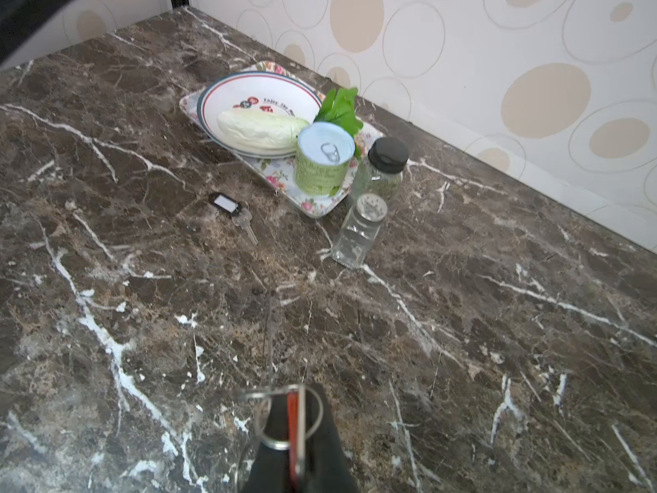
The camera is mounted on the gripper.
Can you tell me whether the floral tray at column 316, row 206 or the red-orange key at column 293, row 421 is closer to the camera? the red-orange key
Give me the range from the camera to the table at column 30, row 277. approx. 259mm
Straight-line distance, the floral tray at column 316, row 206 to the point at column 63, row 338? approx. 305mm
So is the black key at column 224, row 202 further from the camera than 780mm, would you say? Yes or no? no
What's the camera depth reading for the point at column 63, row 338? approx. 242mm
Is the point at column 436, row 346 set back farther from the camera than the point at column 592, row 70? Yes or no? no
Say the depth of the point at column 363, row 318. approx. 323mm
